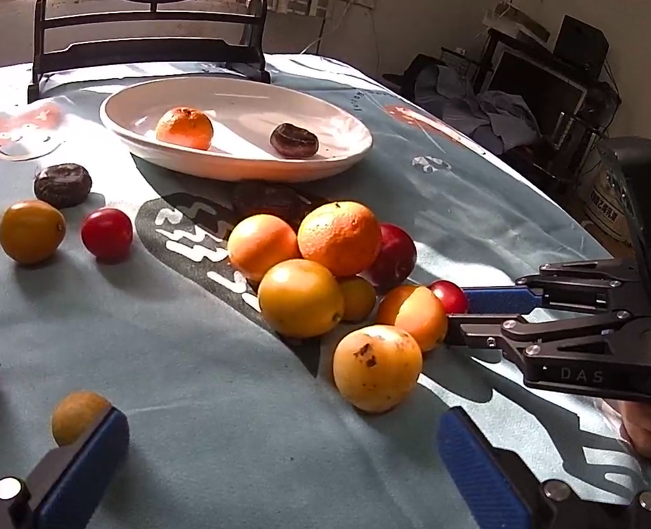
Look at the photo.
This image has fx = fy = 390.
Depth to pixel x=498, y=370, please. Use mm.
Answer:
209
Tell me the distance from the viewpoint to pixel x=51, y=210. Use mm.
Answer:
174
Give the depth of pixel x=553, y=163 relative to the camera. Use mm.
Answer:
1098
